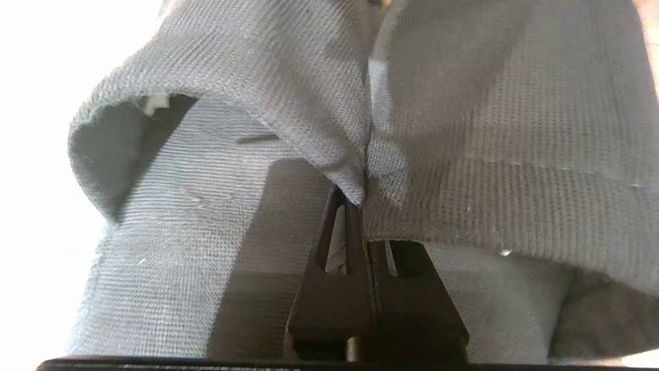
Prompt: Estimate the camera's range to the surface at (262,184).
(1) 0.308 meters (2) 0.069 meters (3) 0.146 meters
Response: 3

